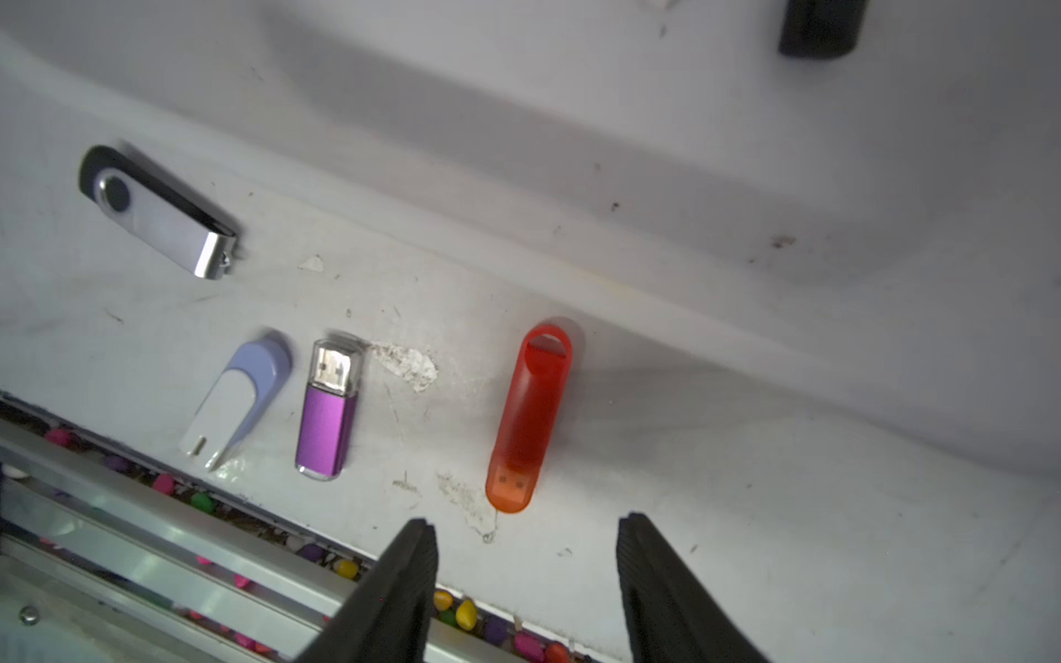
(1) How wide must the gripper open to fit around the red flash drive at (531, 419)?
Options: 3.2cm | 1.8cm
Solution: 1.8cm
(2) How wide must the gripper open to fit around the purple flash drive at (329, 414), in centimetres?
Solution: 1.8cm
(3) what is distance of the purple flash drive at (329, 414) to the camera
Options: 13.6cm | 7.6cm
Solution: 13.6cm
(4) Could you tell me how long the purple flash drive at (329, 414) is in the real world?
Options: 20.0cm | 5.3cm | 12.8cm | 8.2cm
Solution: 5.3cm
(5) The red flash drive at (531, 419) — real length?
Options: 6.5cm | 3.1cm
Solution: 6.5cm
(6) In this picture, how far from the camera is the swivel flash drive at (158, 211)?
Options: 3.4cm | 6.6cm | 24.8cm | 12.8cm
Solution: 12.8cm
